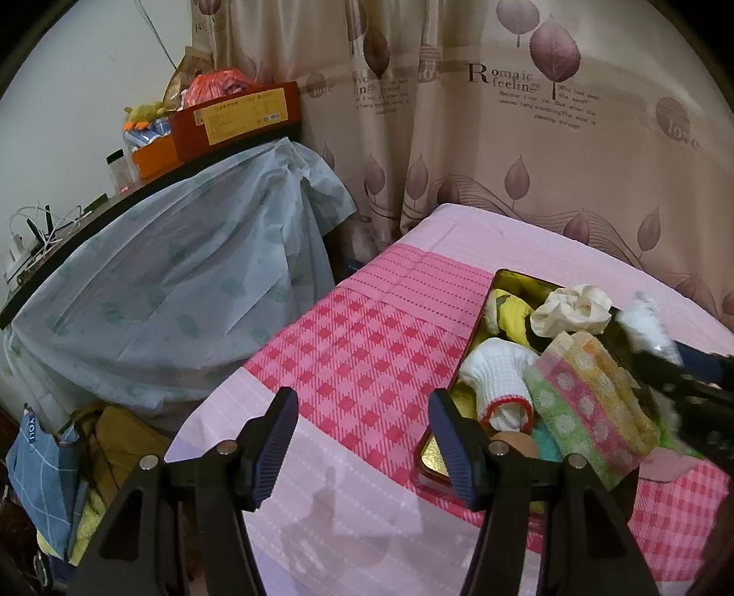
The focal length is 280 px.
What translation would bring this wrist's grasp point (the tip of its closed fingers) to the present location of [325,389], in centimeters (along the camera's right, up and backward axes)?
(-3.4, -3.4, -12.4)

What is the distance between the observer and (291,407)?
0.11 meters

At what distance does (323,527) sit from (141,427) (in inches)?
22.11

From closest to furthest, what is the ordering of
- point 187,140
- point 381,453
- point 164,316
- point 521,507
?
point 521,507 < point 381,453 < point 187,140 < point 164,316

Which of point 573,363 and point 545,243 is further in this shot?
point 545,243

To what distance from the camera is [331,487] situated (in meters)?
0.19

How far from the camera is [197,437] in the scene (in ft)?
0.73

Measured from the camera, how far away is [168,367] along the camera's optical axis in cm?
55.4

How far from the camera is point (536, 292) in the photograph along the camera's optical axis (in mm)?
273

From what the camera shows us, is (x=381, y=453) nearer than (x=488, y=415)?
No

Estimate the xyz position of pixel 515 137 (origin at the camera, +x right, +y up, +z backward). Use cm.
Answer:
(27.8, 32.4, -38.0)

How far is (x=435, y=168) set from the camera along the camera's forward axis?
492 mm

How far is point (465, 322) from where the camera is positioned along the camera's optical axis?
0.983 feet

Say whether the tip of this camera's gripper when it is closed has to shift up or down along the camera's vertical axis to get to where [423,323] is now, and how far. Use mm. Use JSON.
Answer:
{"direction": "up", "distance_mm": 26}

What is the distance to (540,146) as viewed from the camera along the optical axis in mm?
360

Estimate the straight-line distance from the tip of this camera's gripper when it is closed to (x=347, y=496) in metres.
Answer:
0.11

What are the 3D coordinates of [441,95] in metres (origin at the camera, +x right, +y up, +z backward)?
(0.144, 0.401, -0.382)

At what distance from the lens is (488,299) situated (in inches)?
10.15

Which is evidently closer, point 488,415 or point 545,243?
point 488,415

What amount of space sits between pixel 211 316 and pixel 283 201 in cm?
34.0

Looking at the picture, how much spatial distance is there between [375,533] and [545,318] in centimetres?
22.2

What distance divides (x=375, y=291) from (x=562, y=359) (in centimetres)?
23.6

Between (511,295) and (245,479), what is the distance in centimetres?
29.1

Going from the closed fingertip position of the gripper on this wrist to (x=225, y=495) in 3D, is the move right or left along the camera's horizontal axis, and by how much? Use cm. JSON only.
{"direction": "left", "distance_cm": 3.4}

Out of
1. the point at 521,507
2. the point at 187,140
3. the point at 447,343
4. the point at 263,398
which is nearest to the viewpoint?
the point at 521,507

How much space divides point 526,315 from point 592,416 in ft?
0.43

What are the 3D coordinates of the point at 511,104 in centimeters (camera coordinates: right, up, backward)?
(26.2, 37.1, -33.8)
